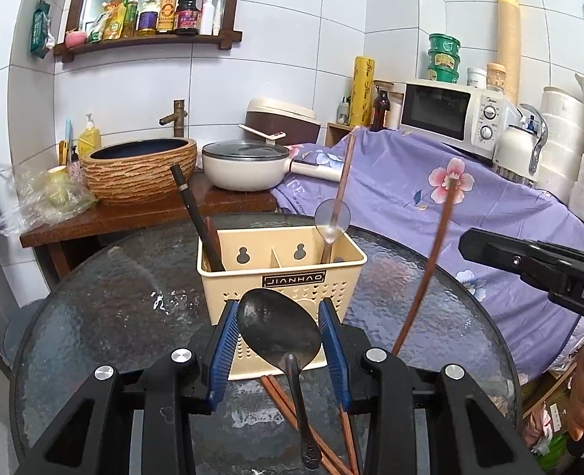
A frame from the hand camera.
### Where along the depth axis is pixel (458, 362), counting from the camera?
30.0 centimeters, roughly.

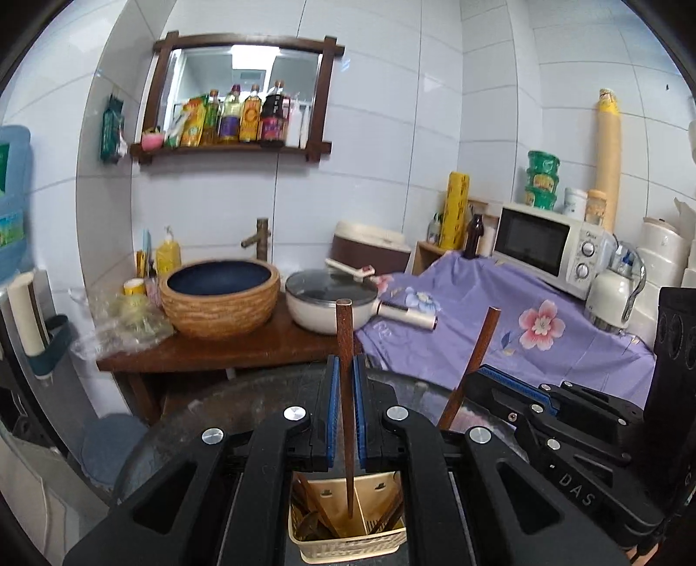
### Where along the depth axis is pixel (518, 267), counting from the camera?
85.1 centimeters, roughly.

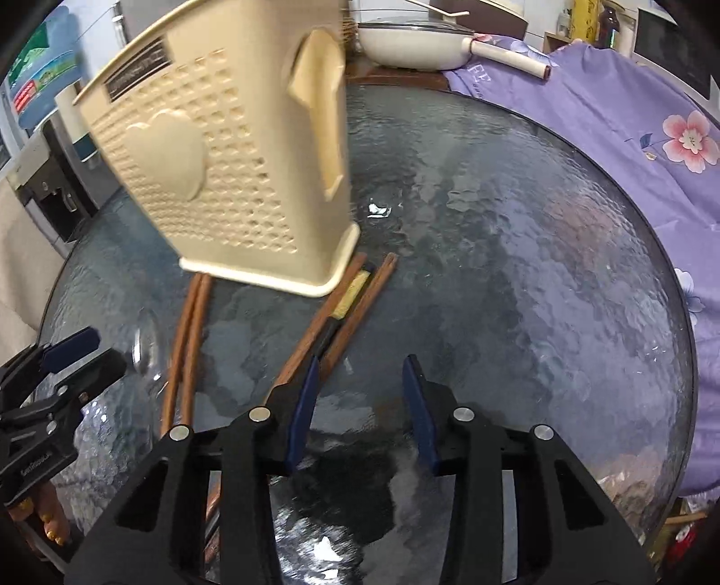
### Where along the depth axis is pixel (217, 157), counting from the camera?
8.9 centimeters, roughly.

